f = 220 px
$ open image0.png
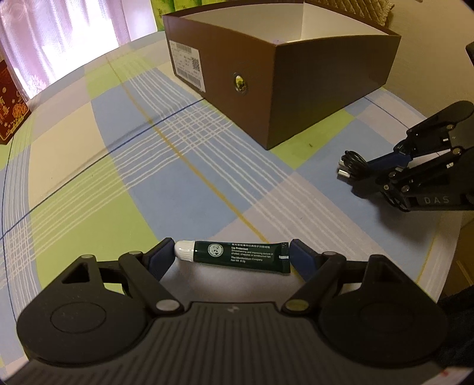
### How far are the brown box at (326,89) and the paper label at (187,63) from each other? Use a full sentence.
Measured in 3D, the distance from the brown box at (326,89) to the paper label at (187,63) is 18.7 centimetres.

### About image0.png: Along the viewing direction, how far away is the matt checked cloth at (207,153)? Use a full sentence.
The distance between the lens and the matt checked cloth at (207,153) is 23.5 centimetres.

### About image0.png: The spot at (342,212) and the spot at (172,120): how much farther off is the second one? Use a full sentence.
Seen from the camera, the spot at (172,120) lies further off than the spot at (342,212) by about 8.3 centimetres.

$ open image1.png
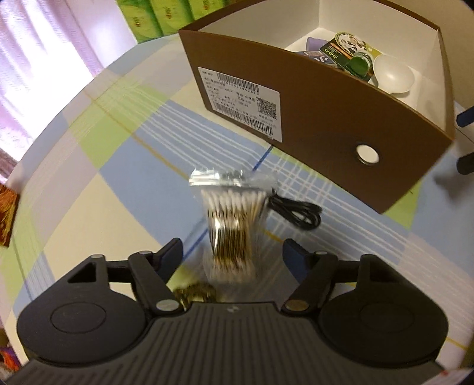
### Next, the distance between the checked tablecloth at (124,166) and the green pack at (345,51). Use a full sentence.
The checked tablecloth at (124,166) and the green pack at (345,51) are 37.1 centimetres apart.

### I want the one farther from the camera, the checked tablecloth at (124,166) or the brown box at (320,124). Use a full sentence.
Given the checked tablecloth at (124,166) and the brown box at (320,124), the farther one from the lens is the checked tablecloth.

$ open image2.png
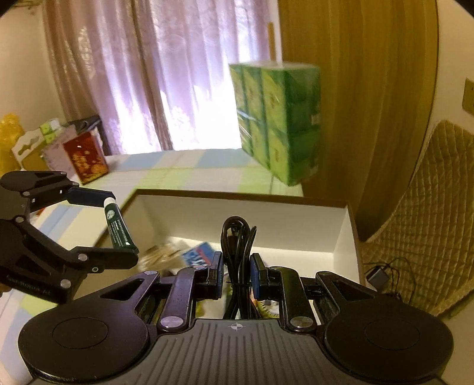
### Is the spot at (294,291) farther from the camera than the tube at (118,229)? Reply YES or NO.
NO

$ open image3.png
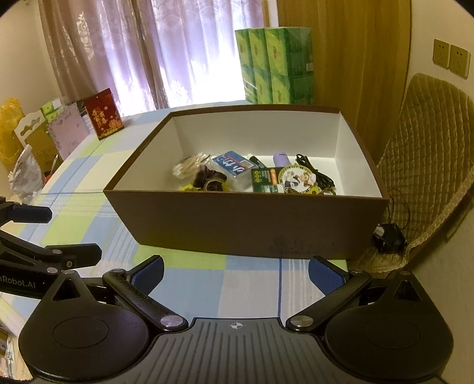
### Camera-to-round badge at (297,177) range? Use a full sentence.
The camera is separated from the round badge at (297,177) by 36.8 centimetres.

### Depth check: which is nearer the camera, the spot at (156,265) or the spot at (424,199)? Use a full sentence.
Between the spot at (156,265) and the spot at (424,199), the one more in the foreground is the spot at (156,265).

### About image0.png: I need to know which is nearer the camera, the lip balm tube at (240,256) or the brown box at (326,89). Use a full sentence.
Between the brown box at (326,89) and the lip balm tube at (240,256), the nearer to the camera turns out to be the lip balm tube.

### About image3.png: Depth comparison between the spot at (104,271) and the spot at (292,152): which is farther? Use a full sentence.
Comparing the spot at (104,271) with the spot at (292,152), the object at greater depth is the spot at (292,152).

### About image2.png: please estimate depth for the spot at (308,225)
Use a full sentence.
From the lens, the spot at (308,225) is about 31.6 centimetres away.

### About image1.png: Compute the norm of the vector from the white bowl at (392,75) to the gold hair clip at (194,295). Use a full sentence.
Measured point to point, the white bowl at (392,75) and the gold hair clip at (194,295) are 38.0 centimetres apart.

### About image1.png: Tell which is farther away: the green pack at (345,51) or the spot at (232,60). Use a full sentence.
Of the two, the green pack at (345,51) and the spot at (232,60), the farther is the green pack at (345,51).

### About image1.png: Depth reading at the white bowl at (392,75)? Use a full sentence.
The range from the camera to the white bowl at (392,75) is 23.4 centimetres.

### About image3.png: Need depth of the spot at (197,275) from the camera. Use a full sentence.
The range from the camera to the spot at (197,275) is 28.5 centimetres.

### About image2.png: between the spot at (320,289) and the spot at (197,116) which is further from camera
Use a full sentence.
Of the spot at (320,289) and the spot at (197,116), the one with the larger depth is the spot at (197,116).

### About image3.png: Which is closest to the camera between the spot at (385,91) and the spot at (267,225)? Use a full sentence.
When the spot at (385,91) and the spot at (267,225) are compared by distance to the camera, the closer is the spot at (267,225).

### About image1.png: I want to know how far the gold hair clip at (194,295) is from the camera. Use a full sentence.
Along the camera's viewing axis, the gold hair clip at (194,295) is 16.8 centimetres out.

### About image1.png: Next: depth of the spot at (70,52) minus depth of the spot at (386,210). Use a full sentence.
Along the optical axis, the spot at (70,52) lies beyond the spot at (386,210) by 60.5 centimetres.

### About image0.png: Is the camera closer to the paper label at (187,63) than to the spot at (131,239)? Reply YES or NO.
NO

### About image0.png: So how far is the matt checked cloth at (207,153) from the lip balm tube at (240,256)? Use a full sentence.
The matt checked cloth at (207,153) and the lip balm tube at (240,256) are 12.9 centimetres apart.

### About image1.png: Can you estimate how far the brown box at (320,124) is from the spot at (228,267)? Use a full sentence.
Going straight from the spot at (228,267) to the brown box at (320,124) covers 12.9 centimetres.

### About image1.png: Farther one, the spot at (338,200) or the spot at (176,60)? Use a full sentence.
Between the spot at (338,200) and the spot at (176,60), the one lying at greater depth is the spot at (176,60).

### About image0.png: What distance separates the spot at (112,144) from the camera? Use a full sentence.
From the look of it, the spot at (112,144) is 25.4 centimetres from the camera.

